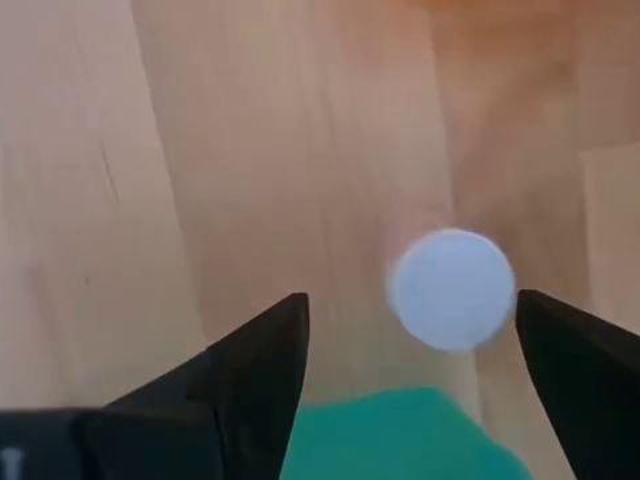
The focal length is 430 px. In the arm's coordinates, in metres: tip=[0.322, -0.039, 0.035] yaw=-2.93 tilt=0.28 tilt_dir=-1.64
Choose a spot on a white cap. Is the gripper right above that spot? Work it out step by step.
White cap: pixel (451, 280)
Going straight down, the gripper lands at: (419, 313)
Gap right in the picture ≈ 0.004 m
Gap up in the picture ≈ 0.010 m
Picture right, in the arm's axes = (cos(yaw), sin(yaw)) = (cos(-2.93), sin(-2.93)) = (-0.978, -0.210)
Picture up, in the arm's axes = (-sin(yaw), cos(yaw)) = (0.210, -0.978)
Move = gap right × picture right + gap up × picture up = 0.004 × (-0.978, -0.210) + 0.010 × (0.210, -0.978) = (-0.002, -0.011) m
Goal = tip + move = (0.322, -0.039) + (-0.002, -0.011) = (0.320, -0.050) m
Length of the move = √((-0.002)² + (-0.011)²) = 0.011 m
Lined up (within 0.02 m)? 0.011 < 0.02, so yes
